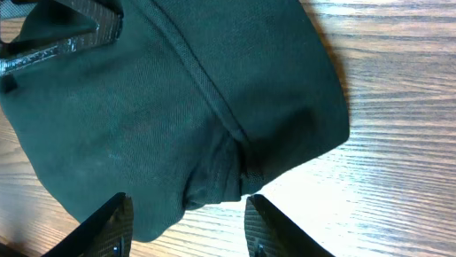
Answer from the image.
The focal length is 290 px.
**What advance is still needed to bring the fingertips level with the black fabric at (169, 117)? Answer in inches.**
approximately 3.9 in

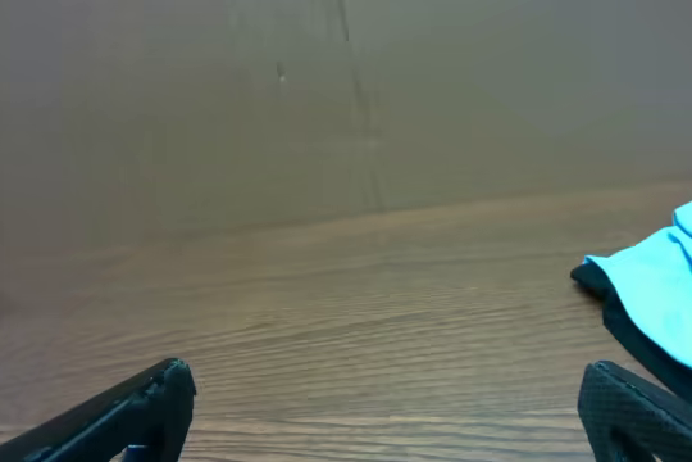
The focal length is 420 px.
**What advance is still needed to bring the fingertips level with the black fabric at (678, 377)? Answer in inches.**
approximately 5.8 in

